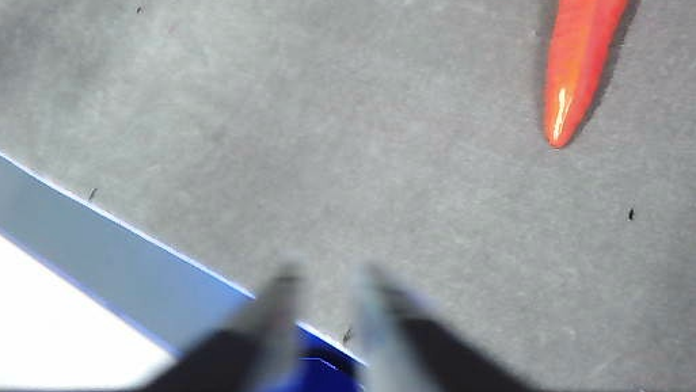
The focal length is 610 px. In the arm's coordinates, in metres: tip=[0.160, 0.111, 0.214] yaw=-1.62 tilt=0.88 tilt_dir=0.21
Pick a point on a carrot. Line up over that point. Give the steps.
Carrot: at (585, 22)
Where the gripper would land: (451, 384)
Error right in the picture ≈ 0.092 m
Error up in the picture ≈ 0.181 m
Picture right, in the arm's axes = (cos(yaw), sin(yaw)) = (cos(-1.62), sin(-1.62)) = (-0.049, -0.999)
Picture up, in the arm's axes = (-sin(yaw), cos(yaw)) = (0.999, -0.049)
Move = error right · picture right + error up · picture up = 0.092 · (-0.049, -0.999) + 0.181 · (0.999, -0.049) = (0.176, -0.101) m
New position = tip + move = (0.160, 0.111) + (0.176, -0.101) = (0.336, 0.010) m
Distance to move = √(0.176² + (-0.101)²) = 0.203 m
Lined up before moving (within 0.02 m)? 0.203 ≥ 0.02, so no
